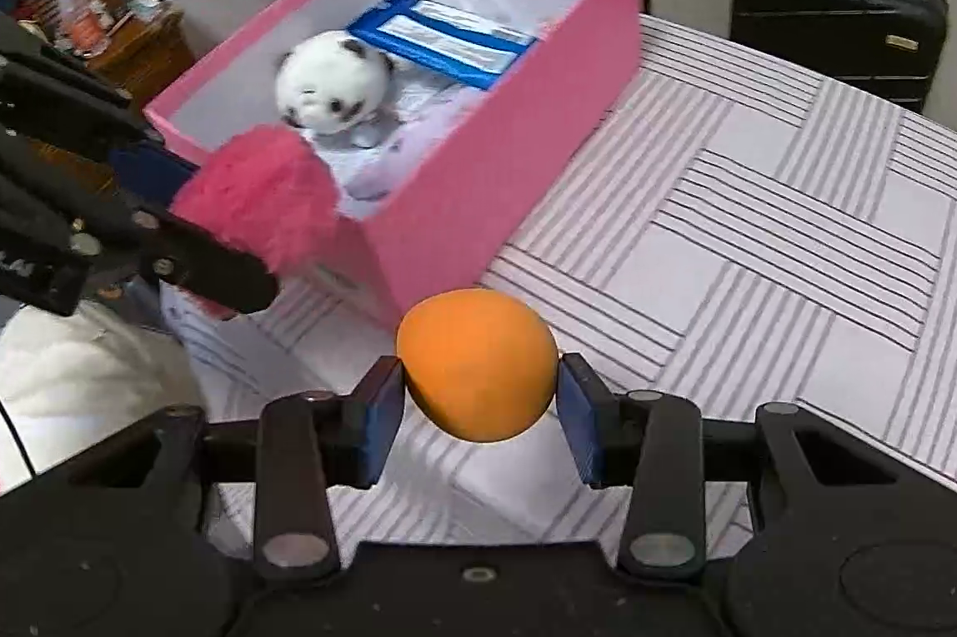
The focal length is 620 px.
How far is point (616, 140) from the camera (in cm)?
42.7
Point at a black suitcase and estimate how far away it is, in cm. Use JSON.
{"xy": [872, 30], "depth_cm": 75.1}
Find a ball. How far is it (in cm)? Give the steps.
Location: (478, 356)
Endpoints: (456, 290), (507, 438)
Size in pixels = √((507 - 456)² + (438 - 290)²) = 157 px
True size ≈ 3.7 cm
Distance from the camera = focal length · true size / size in pixels = 620 · 3.7 / 157 = 14.6 cm
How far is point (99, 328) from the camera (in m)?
0.757
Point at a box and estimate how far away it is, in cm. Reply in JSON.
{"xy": [451, 210], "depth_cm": 31.3}
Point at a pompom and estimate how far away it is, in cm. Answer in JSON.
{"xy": [261, 195], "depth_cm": 16.9}
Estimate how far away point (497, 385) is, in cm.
13.6
